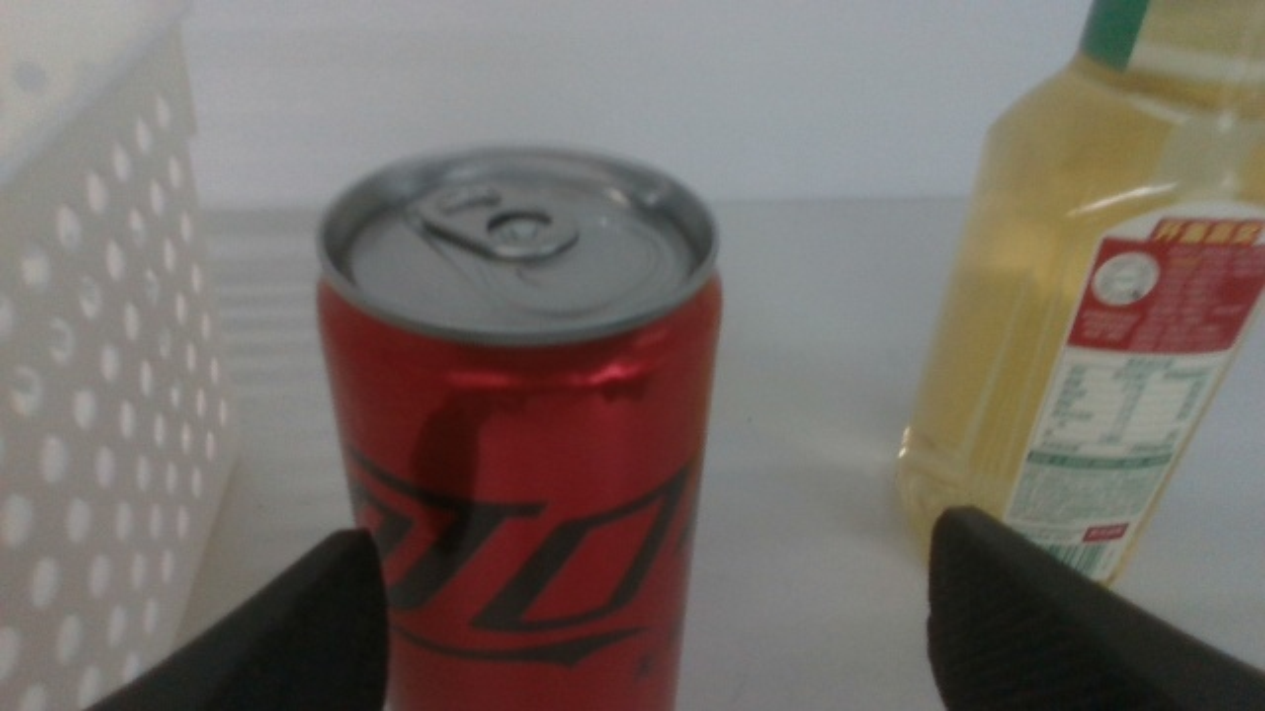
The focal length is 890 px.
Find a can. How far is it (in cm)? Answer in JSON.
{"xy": [518, 435], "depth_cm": 11.5}
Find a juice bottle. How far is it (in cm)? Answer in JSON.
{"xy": [1107, 336], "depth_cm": 20.1}
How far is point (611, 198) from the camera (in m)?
0.184
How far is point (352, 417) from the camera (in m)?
0.122
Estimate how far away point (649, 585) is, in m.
0.142
